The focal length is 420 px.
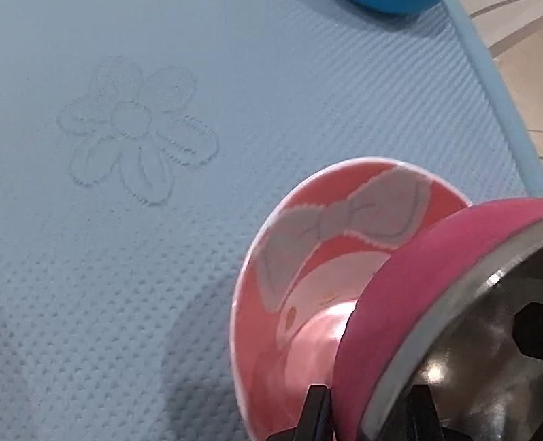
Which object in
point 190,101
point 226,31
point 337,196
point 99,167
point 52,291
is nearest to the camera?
point 337,196

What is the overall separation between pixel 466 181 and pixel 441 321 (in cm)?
20.1

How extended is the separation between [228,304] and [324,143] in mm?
108

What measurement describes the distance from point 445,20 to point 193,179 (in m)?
0.277

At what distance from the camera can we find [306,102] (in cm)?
24.8

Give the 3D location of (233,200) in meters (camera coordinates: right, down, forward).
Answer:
(-0.019, -0.010, 0.212)

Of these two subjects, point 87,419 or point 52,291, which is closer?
point 87,419

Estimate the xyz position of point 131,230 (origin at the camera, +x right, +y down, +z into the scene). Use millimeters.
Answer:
(-68, 3, 195)

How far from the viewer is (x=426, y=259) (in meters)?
0.092

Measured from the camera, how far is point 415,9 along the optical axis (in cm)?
28.7

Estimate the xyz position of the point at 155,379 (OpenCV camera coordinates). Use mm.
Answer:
(-53, 66, 168)

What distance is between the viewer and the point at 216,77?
24.4 centimetres

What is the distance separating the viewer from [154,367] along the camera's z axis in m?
0.170

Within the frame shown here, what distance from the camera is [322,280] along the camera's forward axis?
6.40 inches

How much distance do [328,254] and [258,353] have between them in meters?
0.046

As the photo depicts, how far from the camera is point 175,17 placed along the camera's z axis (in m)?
0.262

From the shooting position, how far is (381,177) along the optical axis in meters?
0.143

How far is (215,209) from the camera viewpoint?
0.681ft

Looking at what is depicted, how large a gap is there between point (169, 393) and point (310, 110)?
0.174m

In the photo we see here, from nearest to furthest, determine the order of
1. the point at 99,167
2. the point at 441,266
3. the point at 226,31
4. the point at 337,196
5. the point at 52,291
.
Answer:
the point at 441,266 → the point at 337,196 → the point at 52,291 → the point at 99,167 → the point at 226,31

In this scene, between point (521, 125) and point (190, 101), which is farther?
point (521, 125)

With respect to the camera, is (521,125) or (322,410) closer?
(322,410)
